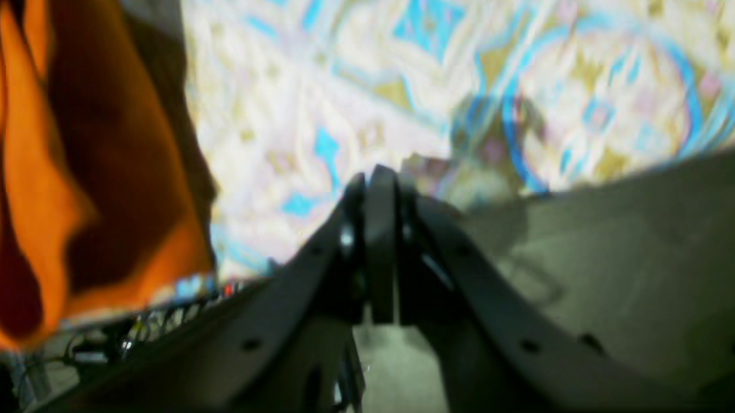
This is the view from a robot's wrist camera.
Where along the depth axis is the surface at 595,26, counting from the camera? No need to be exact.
16 cm
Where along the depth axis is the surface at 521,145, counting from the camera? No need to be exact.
16 cm
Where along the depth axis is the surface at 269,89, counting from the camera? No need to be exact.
18 cm
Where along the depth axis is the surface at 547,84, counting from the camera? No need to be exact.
16 cm
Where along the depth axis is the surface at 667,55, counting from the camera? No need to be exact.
16 cm
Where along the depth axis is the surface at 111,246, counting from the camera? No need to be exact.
15 cm
